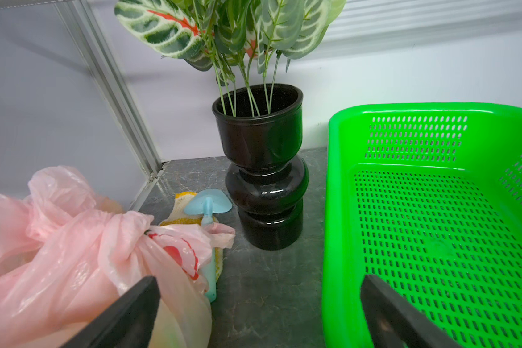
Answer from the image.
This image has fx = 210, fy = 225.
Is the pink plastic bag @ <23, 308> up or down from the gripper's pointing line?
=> down
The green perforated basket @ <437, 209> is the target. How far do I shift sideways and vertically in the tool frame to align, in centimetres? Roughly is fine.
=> 25 cm to the right / 9 cm down
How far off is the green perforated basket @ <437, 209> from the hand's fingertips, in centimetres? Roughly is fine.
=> 32 cm
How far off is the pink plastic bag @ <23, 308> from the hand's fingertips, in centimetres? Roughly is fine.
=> 14 cm
